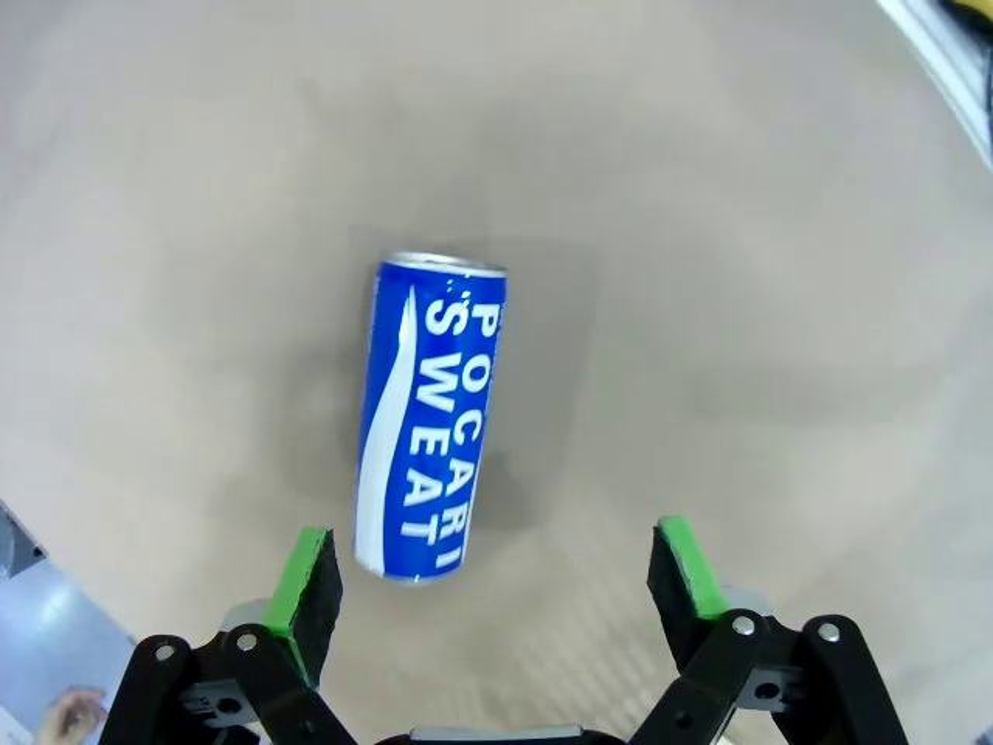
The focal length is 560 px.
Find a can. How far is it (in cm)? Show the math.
Location: (422, 421)
Opposite edges: (361, 410), (484, 426)
Apparent size = √((484 - 361)² + (426 - 410)²) = 124 px
True size ≈ 4.8 cm
Depth = focal length × true size / apparent size = 560 × 4.8 / 124 = 21.7 cm
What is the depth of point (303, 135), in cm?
22.6
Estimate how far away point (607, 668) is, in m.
0.30
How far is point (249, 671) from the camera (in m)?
0.08
